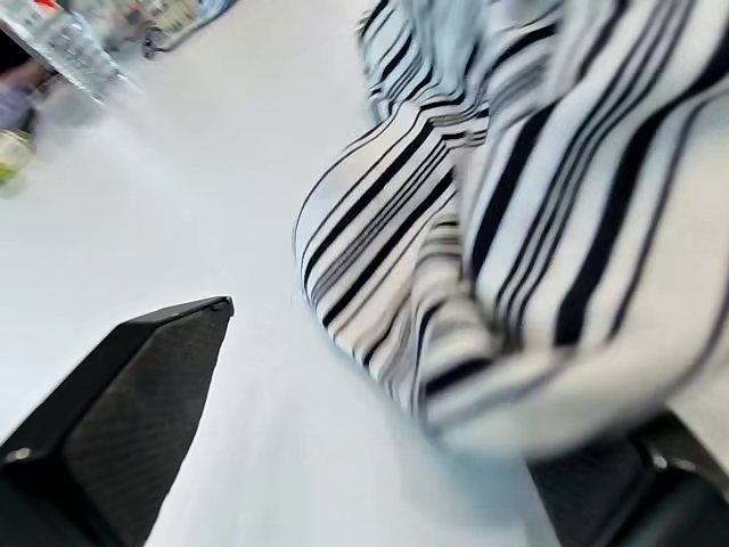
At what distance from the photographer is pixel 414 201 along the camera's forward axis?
128 mm

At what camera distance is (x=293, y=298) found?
5.27 inches

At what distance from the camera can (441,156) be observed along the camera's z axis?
0.433ft

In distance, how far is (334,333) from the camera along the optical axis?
0.118m

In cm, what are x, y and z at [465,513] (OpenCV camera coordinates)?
(2.4, 5.4, 8.4)

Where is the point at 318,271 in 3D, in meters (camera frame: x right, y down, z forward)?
(-0.019, -0.008, 0.130)

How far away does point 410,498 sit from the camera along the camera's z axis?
0.298 ft

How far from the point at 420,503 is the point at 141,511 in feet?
0.206

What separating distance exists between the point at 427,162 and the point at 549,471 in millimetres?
108

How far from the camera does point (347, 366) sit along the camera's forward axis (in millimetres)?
115

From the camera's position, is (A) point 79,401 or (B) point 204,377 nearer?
(A) point 79,401

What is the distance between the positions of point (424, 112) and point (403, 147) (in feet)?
0.074

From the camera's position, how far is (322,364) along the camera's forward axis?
118 mm

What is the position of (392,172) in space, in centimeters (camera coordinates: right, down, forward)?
(1.0, -4.7, 13.5)

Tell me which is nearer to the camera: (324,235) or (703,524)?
(703,524)

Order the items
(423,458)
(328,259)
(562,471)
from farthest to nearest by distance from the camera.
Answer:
1. (328,259)
2. (423,458)
3. (562,471)

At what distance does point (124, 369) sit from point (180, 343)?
0.64 inches

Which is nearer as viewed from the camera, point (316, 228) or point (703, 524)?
point (703, 524)

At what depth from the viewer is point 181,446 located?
73 mm

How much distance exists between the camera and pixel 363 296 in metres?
0.120

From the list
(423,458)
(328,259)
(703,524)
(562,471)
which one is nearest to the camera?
(703,524)

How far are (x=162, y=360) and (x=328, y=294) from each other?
0.064 meters
